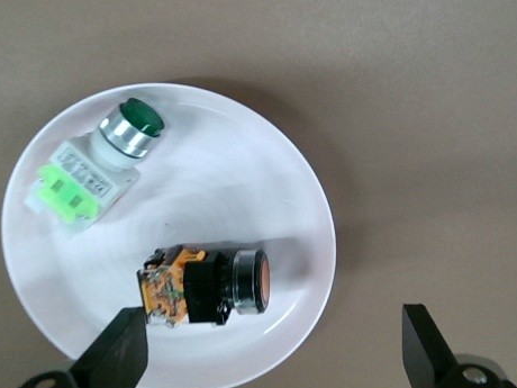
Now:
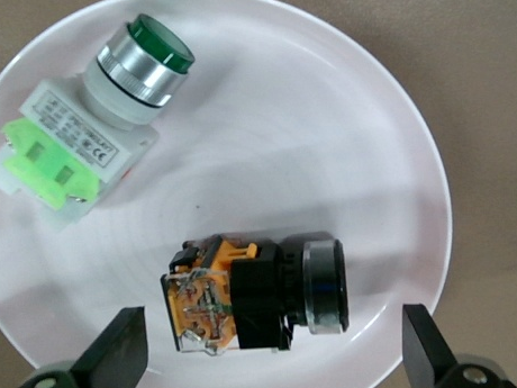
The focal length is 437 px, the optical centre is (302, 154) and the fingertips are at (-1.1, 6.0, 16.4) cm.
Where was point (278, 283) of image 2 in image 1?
[216, 278]
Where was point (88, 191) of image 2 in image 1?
[90, 212]
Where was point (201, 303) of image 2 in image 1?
[164, 290]
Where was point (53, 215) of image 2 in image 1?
[66, 227]
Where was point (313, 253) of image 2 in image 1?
[241, 258]
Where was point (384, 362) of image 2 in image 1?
[294, 336]
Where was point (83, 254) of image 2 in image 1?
[85, 255]
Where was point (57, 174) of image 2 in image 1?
[71, 201]
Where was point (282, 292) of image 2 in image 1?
[218, 284]
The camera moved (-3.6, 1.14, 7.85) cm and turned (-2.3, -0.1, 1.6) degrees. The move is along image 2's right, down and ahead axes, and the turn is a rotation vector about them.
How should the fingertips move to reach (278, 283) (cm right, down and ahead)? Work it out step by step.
In image 1: (216, 278)
Lens distortion: small
Corrected for the turn = (216, 278) rotated by (2.3, 0.1, -1.6) degrees = (221, 262)
Shift in x = 221 - 278 = -57 px
Pixels from centre = 221 - 302 = -81 px
Depth = (focal length * move right - pixels from centre * move ahead) / shift = (437 * (-3.6) - (-81) * 7.85) / (-57) = (-1573.2 - (-635.85)) / (-57) = -937.35 / (-57) = 16.4 cm
Right of the camera = (x - centre x) * depth / focal length = (278 - 302) * 16.4 / 437 = -0.9 cm
Down from the camera = (y - centre y) * depth / focal length = (283 - 154) * 16.4 / 437 = 4.8 cm
Offset = (right, down, depth) - fingertips = (-0.9, 4.8, 16.4) - (-1.1, 6.0, 16.4) = (0.2, -1.2, 0.0) cm
Is that point where the fingertips would close? maybe
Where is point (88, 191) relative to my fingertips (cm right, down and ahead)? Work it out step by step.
In image 1: (90, 212)
Lens distortion: small
Corrected for the turn = (90, 212) rotated by (2.3, 0.1, -1.6) degrees = (93, 200)
Shift in y = 200 - 191 = 9 px, too small to triangulate
Estimated depth ~ 14.8 cm
Right of the camera = (x - centre x) * depth / focal length = (88 - 302) * 14.8 / 437 = -7.2 cm
Down from the camera = (y - centre y) * depth / focal length = (191 - 154) * 14.8 / 437 = 1.3 cm
Offset = (right, down, depth) - fingertips = (-7.2, 1.3, 14.8) - (-1.1, 6.0, 16.4) = (-6.1, -4.7, -1.6) cm
Is that point where the fingertips would close? no
